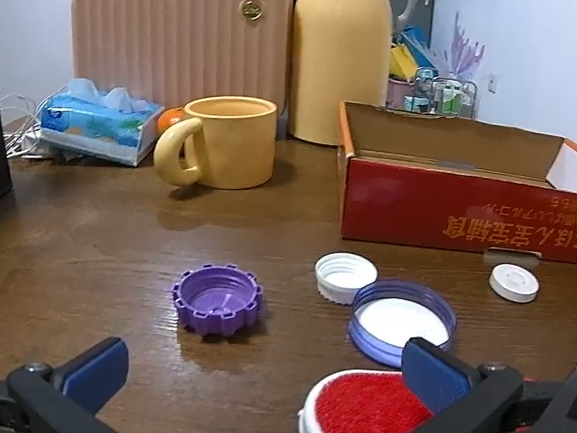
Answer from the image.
> If this photo were rotated 180 degrees, which would then sit nearer the top edge, the white cap at pixel [510, 282] or the yellow mug?
the white cap
> If you wanted to hide one of these under the other, which would go on top, the white cap at pixel [510, 282] or the yellow mug?
the yellow mug
> To focus on the purple notched plastic cap at pixel [216, 299] instead of the yellow mug, should a photographer set the lens nearer or farther?
nearer
> Suppose a haze effect is added that grows stronger toward the bottom of the picture; which of the yellow mug or the purple notched plastic cap at pixel [216, 299] looks hazier?
the purple notched plastic cap
> Using pixel coordinates with the origin at the top-left corner, does the purple notched plastic cap at pixel [216, 299] have a smaller x value than the white cap at pixel [510, 282]?
yes
> To photograph it on a seamless paper sweep, which of the purple notched plastic cap at pixel [216, 299] or the yellow mug would need the longer sheet?
the yellow mug
